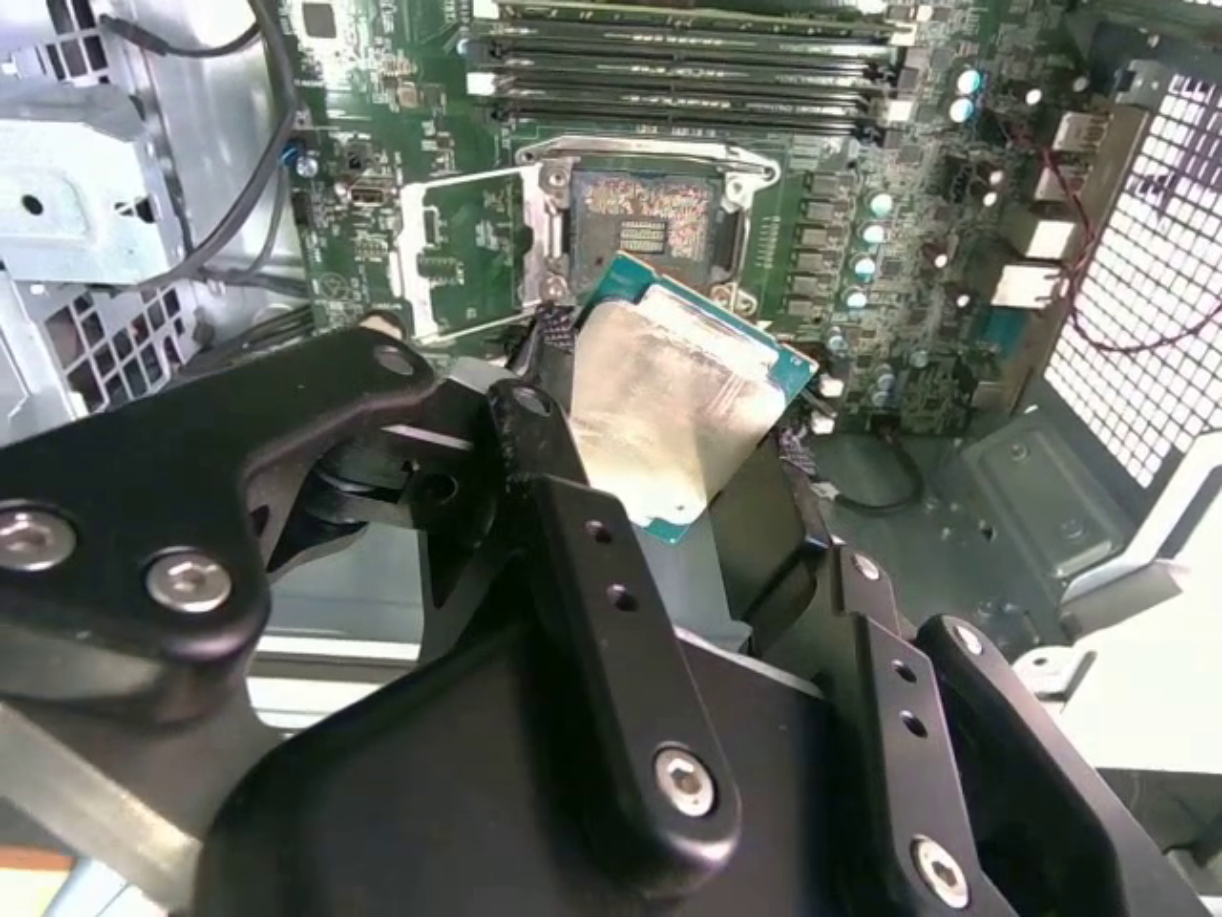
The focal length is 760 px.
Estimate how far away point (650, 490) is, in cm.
15.6
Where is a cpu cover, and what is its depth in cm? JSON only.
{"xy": [470, 249], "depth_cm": 31.6}
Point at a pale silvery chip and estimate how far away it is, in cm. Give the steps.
Position in the image: (669, 411)
Endpoints: (575, 354), (746, 454)
Size in the image = √((746 - 575)² + (454 - 354)²) = 198 px
Actual size ≈ 4.0 cm
Distance from the camera = focal length × actual size / size in the image = 760 × 4.0 / 198 = 15.4 cm
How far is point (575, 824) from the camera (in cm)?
6.2
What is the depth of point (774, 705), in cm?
8.5
